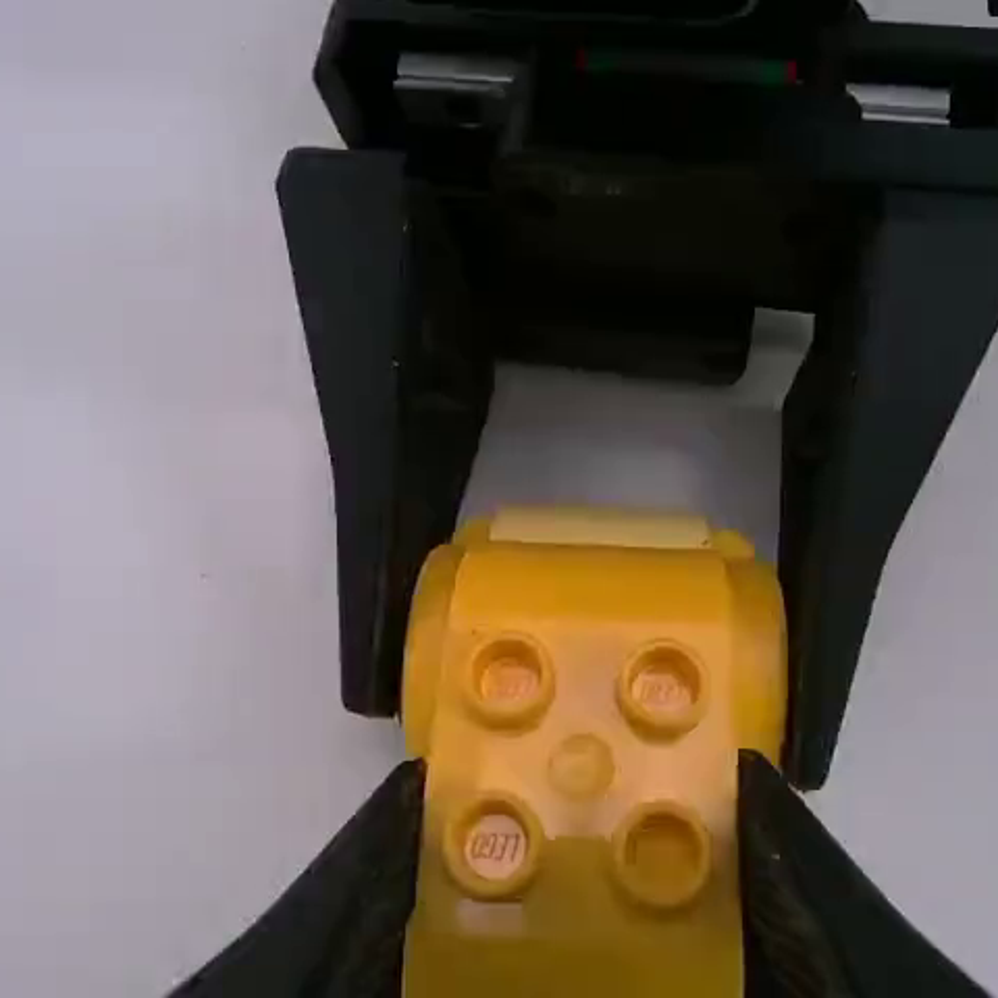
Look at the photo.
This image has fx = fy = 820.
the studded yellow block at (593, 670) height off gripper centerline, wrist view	up: 0.6 inches
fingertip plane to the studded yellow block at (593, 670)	0.2 inches
